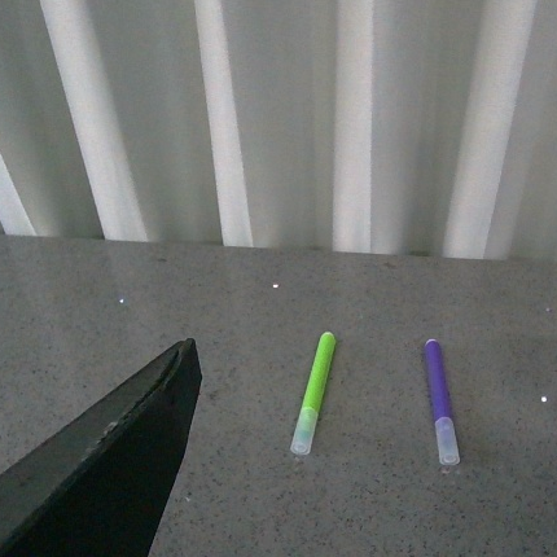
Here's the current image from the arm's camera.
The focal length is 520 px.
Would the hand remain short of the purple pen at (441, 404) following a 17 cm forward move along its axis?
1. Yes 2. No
1.
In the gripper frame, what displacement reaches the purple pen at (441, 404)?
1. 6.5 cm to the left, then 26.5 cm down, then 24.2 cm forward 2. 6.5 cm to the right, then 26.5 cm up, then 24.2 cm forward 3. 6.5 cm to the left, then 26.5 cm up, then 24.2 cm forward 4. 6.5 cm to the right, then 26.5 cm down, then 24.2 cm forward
4.
